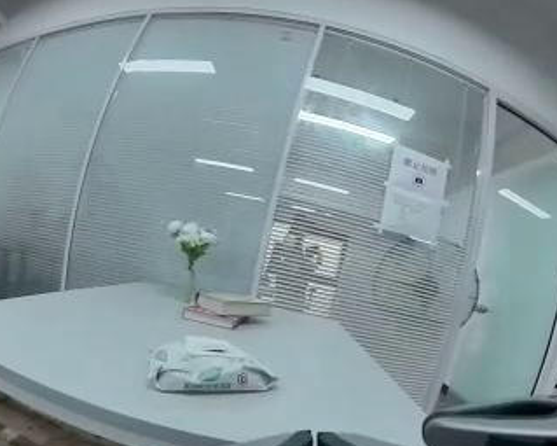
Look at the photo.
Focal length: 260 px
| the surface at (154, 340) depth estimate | 0.5m |
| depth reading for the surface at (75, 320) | 0.5m |
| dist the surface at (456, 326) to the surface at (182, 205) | 1.6m |
